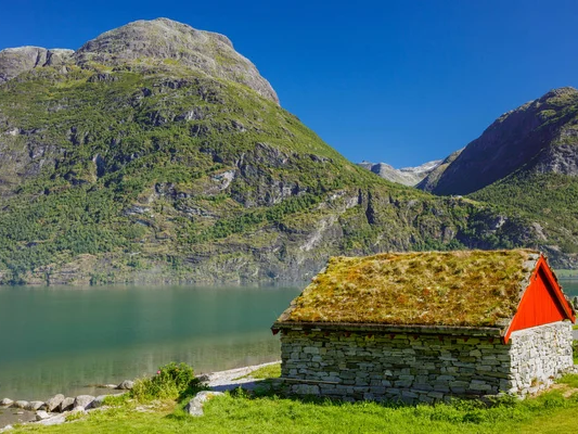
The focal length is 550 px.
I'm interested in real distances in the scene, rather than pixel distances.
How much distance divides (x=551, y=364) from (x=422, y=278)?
609cm

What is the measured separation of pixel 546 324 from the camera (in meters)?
22.7

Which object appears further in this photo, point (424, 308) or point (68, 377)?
point (68, 377)

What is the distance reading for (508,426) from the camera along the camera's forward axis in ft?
56.8

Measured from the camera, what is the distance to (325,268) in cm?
2818

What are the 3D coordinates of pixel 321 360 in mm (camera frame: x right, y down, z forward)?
(1352, 5975, 22796)

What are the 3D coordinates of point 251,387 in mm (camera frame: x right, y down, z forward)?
(-1729, 7788, 24965)

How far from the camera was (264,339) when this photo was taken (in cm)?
7234

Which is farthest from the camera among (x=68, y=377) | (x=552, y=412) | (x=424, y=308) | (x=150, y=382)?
(x=68, y=377)

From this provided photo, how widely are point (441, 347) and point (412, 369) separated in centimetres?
143

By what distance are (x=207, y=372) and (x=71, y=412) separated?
23447mm

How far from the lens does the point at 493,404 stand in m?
19.2

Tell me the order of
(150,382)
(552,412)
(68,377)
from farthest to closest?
(68,377)
(150,382)
(552,412)

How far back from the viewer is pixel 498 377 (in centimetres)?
1955

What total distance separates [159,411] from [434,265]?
13413mm

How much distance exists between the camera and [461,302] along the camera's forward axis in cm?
2173

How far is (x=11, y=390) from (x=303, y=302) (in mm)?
30881

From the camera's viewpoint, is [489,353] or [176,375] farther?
[176,375]

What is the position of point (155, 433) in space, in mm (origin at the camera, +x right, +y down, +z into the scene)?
(-4507, 7316, 18482)

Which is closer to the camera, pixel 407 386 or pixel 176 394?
pixel 407 386

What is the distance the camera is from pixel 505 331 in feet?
62.8

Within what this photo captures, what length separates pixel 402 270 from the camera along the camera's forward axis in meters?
25.2

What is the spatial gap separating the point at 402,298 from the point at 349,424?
6.43 m
